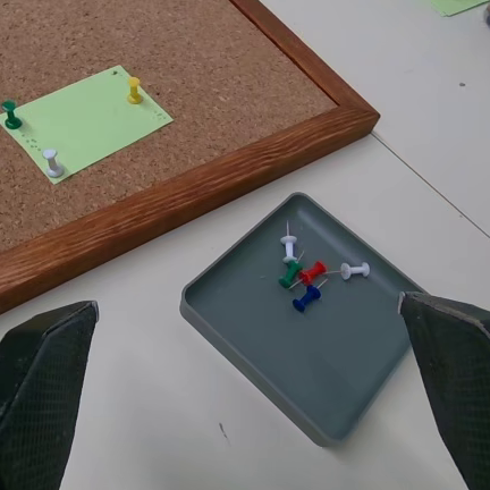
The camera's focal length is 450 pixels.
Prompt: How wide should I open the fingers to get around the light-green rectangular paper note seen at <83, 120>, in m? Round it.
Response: Roughly 0.07 m

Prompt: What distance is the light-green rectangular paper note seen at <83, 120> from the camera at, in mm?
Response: Roughly 228 mm

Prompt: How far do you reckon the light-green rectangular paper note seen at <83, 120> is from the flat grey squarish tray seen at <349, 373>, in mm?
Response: Roughly 179 mm

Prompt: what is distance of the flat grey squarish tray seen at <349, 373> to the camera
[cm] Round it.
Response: Roughly 20 cm

